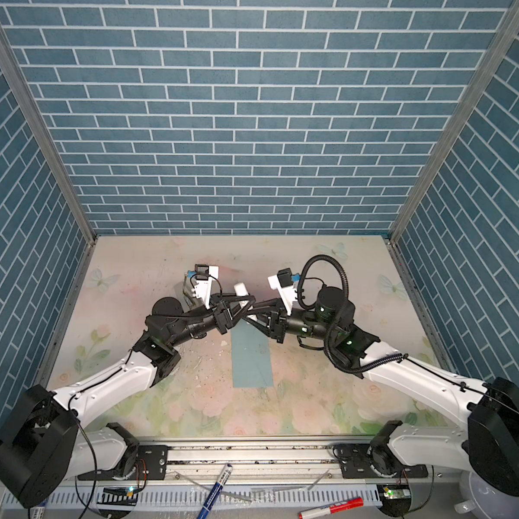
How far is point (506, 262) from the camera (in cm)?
77.1
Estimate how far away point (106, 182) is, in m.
1.093
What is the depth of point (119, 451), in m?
0.624
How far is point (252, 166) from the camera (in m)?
1.045
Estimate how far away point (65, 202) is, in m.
1.114
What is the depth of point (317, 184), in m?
1.093
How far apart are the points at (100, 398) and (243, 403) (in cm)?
45.8
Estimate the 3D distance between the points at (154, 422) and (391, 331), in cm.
74.2
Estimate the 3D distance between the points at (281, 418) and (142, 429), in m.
0.354
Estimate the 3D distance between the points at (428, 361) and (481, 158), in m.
0.578
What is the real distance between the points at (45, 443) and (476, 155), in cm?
114.7
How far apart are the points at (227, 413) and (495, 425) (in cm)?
57.2
